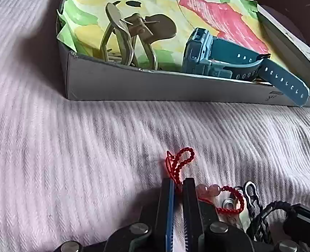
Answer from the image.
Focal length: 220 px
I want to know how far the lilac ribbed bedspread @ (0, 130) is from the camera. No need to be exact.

3 in

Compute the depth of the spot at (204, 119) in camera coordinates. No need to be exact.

6 in

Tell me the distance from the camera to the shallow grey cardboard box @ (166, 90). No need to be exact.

6 in

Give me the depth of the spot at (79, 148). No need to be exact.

4 in

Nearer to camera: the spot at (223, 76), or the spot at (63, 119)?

The spot at (63, 119)

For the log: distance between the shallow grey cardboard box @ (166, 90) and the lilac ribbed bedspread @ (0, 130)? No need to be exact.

4 in

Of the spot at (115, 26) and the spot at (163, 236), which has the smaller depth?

The spot at (163, 236)

